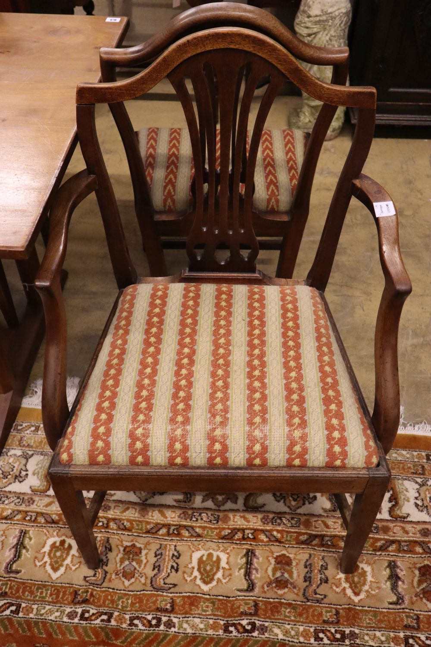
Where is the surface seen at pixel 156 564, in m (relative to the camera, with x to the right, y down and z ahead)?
(-0.15, 0.61, 1.35)

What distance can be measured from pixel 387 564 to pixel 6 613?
949mm

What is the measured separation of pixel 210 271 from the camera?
134cm

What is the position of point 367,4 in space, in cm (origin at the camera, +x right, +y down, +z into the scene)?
(73, -152, 253)

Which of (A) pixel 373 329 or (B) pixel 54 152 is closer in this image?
(B) pixel 54 152

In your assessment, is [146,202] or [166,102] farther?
[166,102]

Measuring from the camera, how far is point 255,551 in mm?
1375

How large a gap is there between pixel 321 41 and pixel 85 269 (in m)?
1.55

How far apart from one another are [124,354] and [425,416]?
3.37 feet

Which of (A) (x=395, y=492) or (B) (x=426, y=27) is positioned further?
(B) (x=426, y=27)

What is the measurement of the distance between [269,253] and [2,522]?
1364 millimetres

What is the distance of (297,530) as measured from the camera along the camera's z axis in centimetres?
141

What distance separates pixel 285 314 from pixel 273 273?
90 cm

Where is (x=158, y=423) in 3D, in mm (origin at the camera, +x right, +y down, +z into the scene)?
(-108, 191, 1011)

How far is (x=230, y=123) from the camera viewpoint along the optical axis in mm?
1064

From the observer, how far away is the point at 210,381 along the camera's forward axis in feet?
3.53

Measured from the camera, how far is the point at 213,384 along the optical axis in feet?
3.51

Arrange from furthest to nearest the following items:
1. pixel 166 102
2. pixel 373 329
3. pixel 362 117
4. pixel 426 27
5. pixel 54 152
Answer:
pixel 166 102 > pixel 426 27 > pixel 373 329 > pixel 54 152 > pixel 362 117

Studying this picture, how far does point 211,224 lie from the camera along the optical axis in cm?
123

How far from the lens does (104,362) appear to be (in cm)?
112

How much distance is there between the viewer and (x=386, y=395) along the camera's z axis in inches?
39.3

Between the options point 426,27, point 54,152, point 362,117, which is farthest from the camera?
point 426,27

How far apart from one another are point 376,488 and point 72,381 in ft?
3.44
